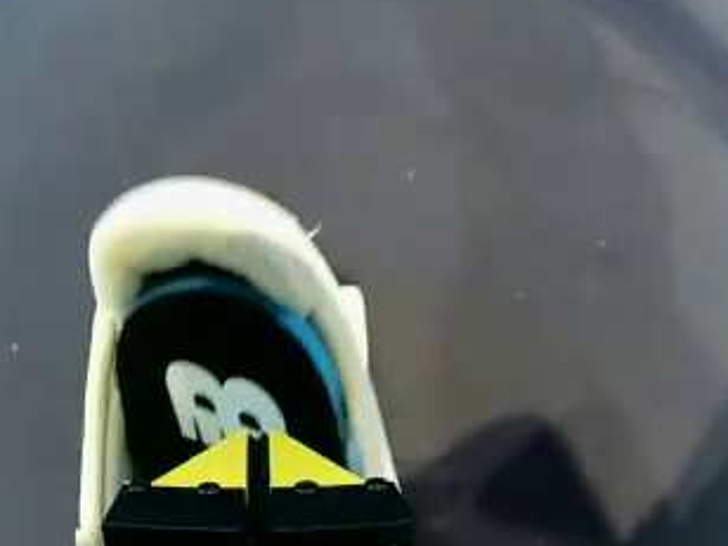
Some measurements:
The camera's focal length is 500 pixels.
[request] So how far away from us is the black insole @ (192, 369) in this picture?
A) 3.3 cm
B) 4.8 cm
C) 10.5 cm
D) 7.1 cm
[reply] C) 10.5 cm
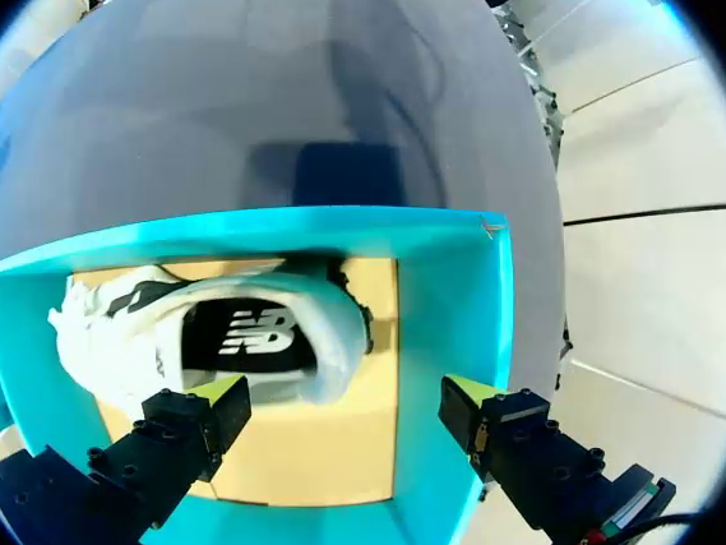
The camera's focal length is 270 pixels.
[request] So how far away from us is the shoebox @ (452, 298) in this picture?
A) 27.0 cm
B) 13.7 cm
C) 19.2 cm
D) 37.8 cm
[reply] B) 13.7 cm
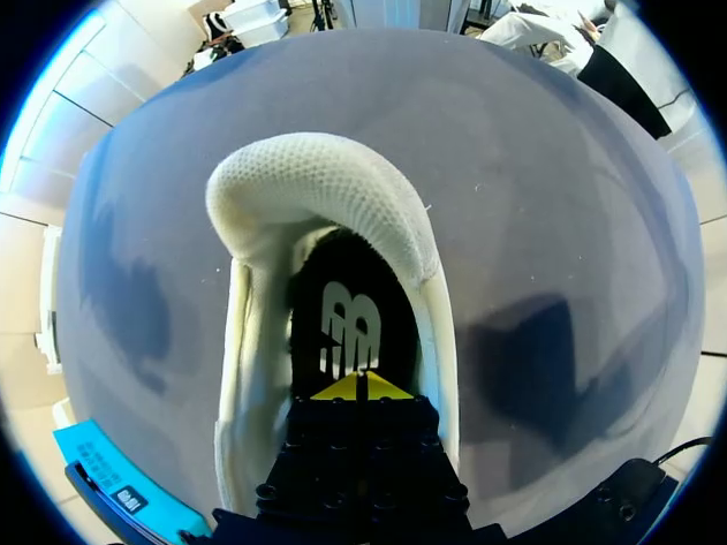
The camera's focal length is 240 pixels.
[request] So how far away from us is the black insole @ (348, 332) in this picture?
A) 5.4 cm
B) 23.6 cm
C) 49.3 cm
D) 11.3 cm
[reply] D) 11.3 cm
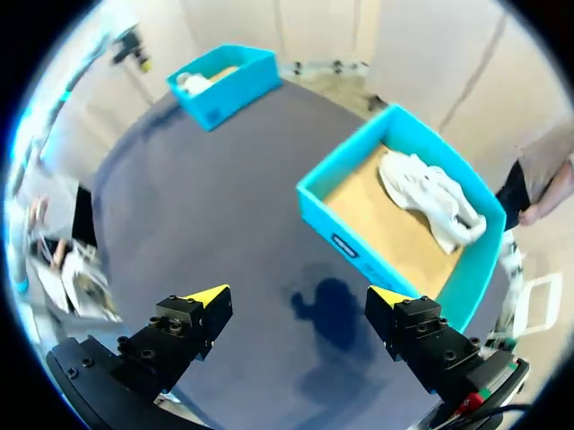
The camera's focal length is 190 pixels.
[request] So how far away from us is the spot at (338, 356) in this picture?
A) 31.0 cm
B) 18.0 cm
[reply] A) 31.0 cm
